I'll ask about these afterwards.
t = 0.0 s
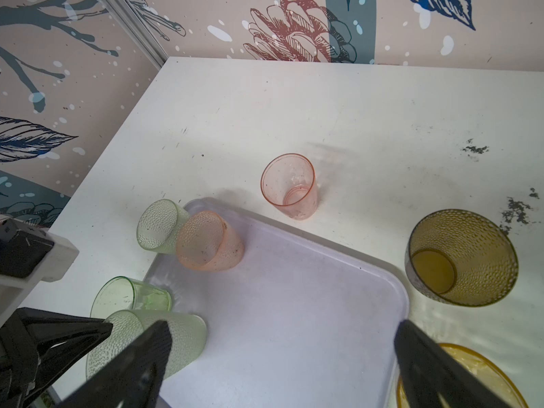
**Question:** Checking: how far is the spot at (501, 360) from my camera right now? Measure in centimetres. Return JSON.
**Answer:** {"value_cm": 22.0}

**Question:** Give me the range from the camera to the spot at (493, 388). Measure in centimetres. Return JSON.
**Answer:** {"value_cm": 15.8}

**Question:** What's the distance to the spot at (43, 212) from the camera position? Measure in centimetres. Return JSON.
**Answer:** {"value_cm": 61.7}

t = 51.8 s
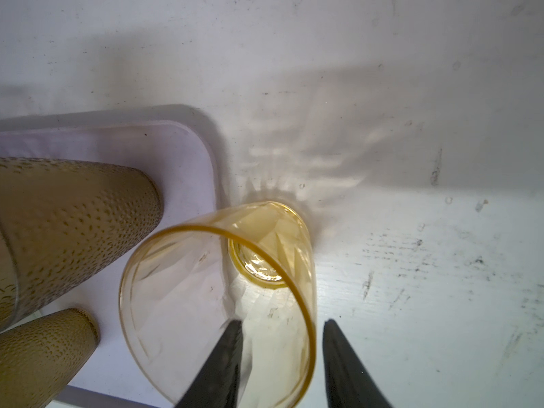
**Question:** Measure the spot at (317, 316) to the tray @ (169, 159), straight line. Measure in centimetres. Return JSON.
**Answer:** {"value_cm": 16.0}

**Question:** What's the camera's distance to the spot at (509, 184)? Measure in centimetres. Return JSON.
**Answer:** {"value_cm": 12.6}

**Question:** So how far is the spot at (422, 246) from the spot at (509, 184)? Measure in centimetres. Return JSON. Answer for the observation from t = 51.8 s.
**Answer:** {"value_cm": 5.7}

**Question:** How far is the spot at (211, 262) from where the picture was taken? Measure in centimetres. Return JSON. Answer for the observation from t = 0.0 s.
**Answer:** {"value_cm": 29.2}

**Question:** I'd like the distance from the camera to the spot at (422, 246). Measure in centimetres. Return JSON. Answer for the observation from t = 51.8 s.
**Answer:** {"value_cm": 14.6}

